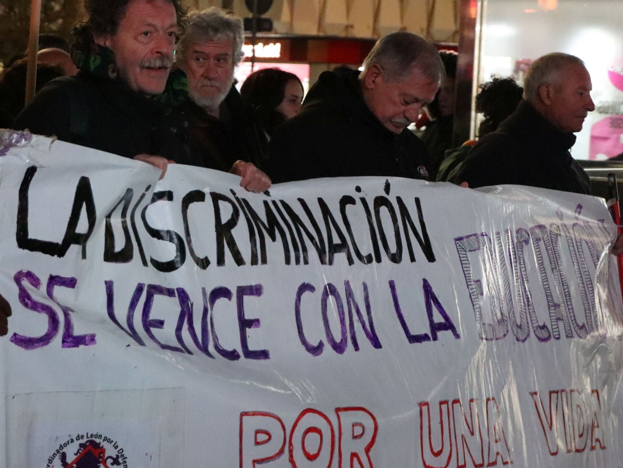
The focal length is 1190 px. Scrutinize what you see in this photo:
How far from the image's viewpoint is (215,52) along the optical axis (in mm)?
4768

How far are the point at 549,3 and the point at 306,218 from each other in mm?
3949

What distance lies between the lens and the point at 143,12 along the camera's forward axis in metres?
3.63

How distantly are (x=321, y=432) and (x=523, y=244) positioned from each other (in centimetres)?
132

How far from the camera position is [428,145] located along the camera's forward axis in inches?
288

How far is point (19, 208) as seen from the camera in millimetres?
2990

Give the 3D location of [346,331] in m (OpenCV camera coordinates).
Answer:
(0.11, 0.30, 3.63)

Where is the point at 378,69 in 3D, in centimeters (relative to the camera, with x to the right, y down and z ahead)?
(25, -62, 445)

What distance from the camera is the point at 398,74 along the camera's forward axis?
4429 mm

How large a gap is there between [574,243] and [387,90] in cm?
94

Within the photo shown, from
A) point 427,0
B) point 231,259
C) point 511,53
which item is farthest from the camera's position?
point 427,0

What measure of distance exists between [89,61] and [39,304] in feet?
3.00

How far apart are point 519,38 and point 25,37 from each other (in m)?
14.2

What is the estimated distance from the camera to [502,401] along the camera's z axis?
13.3ft

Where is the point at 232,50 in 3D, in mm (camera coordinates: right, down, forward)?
(-323, -746, 4825)

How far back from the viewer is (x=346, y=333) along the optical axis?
143 inches

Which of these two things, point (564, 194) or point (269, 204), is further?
point (564, 194)

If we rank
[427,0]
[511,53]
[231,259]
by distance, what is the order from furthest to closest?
1. [427,0]
2. [511,53]
3. [231,259]

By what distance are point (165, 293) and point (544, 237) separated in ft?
5.94

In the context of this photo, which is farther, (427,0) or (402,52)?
(427,0)

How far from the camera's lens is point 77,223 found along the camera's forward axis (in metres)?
3.09

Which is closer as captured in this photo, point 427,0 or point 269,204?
point 269,204

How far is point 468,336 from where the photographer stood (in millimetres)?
4007
